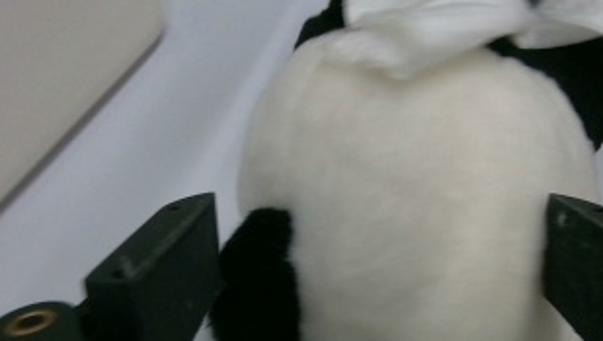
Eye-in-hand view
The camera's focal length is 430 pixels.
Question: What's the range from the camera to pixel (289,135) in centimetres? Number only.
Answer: 11.8

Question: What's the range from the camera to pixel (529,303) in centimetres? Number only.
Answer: 10.2

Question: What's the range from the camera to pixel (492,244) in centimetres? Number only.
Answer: 10.2

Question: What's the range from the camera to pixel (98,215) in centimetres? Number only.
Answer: 24.7

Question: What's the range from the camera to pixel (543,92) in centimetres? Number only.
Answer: 12.1

